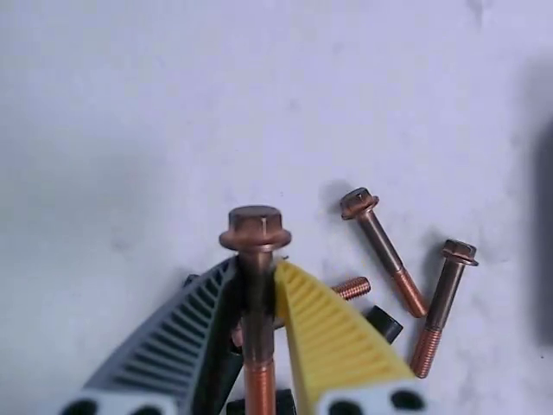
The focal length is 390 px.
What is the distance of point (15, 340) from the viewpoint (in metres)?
0.181

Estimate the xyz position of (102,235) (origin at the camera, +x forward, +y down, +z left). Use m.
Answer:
(0.178, 0.015, 0.076)

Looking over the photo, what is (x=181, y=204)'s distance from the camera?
178 mm

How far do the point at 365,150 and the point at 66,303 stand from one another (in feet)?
0.507

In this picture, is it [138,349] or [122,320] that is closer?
[138,349]

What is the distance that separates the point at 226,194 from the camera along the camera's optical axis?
0.587 feet

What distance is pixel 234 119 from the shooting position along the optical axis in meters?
0.176

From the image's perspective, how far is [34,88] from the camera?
169 millimetres

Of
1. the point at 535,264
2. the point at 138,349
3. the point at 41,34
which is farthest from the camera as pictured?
the point at 535,264

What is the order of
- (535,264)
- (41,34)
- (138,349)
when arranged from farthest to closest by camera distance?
(535,264), (41,34), (138,349)

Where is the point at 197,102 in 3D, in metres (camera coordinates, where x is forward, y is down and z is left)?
(0.174, -0.044, 0.032)

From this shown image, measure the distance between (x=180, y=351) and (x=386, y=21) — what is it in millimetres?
161

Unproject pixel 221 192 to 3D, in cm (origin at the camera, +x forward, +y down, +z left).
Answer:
(17.9, -0.4, 2.2)

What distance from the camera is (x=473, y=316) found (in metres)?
0.194

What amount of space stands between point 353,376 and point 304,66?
13.4 cm

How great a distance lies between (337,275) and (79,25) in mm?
159

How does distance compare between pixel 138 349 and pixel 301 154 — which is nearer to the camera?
pixel 138 349

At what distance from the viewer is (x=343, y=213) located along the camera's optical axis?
181mm

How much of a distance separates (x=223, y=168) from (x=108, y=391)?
114mm

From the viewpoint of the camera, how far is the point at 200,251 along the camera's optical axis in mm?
181

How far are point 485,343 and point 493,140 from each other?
10.0cm

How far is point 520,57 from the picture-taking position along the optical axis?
0.181 meters
